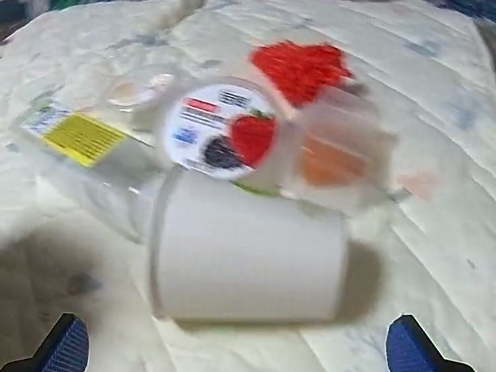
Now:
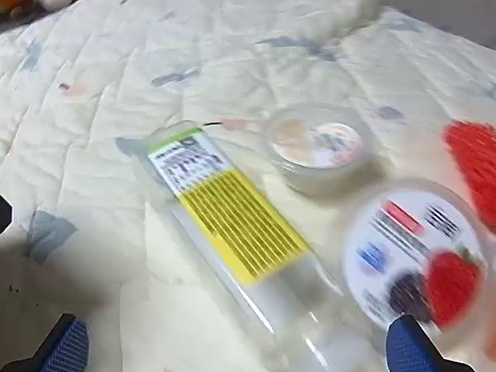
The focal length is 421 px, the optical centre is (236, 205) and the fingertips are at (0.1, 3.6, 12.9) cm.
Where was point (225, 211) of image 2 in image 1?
[71, 134]
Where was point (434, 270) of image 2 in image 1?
[235, 131]
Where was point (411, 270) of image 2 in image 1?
[217, 135]
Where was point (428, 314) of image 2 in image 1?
[238, 159]
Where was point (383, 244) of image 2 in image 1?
[191, 126]
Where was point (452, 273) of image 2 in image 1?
[251, 129]
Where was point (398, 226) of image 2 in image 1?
[199, 111]
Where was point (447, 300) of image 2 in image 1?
[252, 148]
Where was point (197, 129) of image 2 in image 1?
[55, 105]
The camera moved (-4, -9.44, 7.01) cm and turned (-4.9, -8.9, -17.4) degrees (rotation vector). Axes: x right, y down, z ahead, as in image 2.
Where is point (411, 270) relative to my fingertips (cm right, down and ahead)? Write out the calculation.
In image 1: (217, 135)
Lens distortion: significant, but it mostly cancels in the depth
With the camera's turn undone = (217, 135) rotated by (4.9, 8.9, 17.4) degrees = (310, 105)
Shift in y = 105 - 270 = -165 px
Pixels from centre = 105 - 205 = -100 px
Depth = (focal length * move down - pixels from centre * move ahead) / shift = (421 * (-9.44) - (-100) * 7.01) / (-165) = (-3974.24 - (-701)) / (-165) = -3273.24 / (-165) = 19.8 cm
Right of the camera ≈ 8.8 cm
Down from the camera ≈ 3.2 cm
Offset = (right, down, depth) - fingertips = (8.8, 3.2, 19.8) - (0.1, 3.6, 12.9) = (8.7, -0.4, 6.9) cm
Between the fingers? no
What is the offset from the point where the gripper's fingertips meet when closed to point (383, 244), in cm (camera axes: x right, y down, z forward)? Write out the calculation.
In image 1: (191, 126)
Lens distortion: small
With the camera's turn undone = (191, 126) rotated by (4.9, 8.9, 17.4) degrees = (287, 88)
Shift in y = 88 - 244 = -156 px
Pixels from centre = 88 - 205 = -117 px
Depth = (focal length * move down - pixels from centre * move ahead) / shift = (421 * (-9.44) - (-117) * 7.01) / (-156) = (-3974.24 - (-820.17)) / (-156) = -3154.07 / (-156) = 20.2 cm
Right of the camera ≈ 7.4 cm
Down from the camera ≈ 2.0 cm
Offset = (right, down, depth) - fingertips = (7.4, 2.0, 20.2) - (0.1, 3.6, 12.9) = (7.3, -1.6, 7.3) cm
Between the fingers? no
